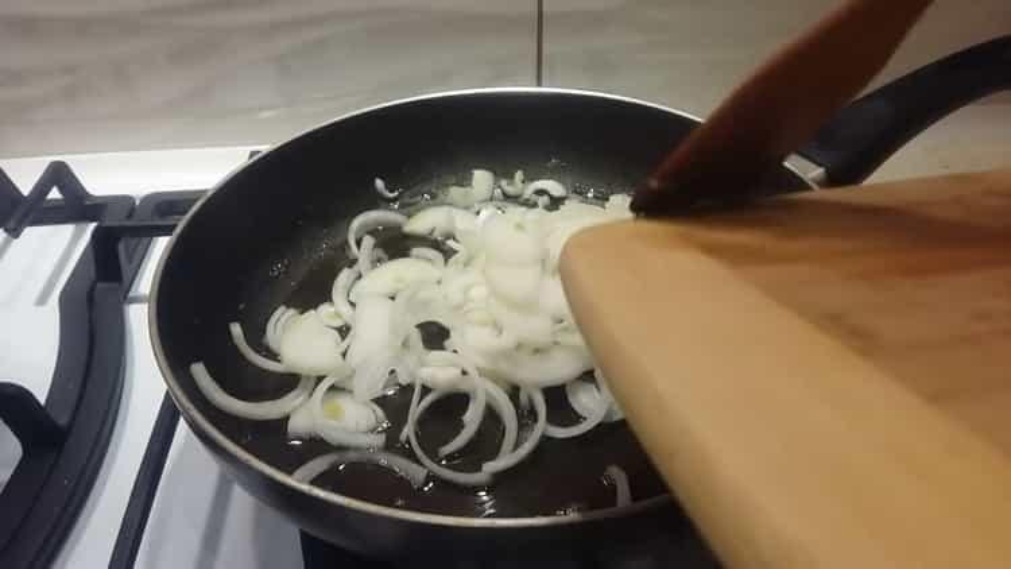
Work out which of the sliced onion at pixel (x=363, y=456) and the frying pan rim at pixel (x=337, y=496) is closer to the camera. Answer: frying pan rim
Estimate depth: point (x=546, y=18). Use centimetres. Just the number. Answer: 65.4
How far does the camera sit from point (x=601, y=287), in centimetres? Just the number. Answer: 37.3
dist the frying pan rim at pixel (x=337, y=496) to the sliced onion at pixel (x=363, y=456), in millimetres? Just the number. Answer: 92
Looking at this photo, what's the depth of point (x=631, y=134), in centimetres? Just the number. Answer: 63.8
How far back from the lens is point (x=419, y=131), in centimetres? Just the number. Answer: 64.3
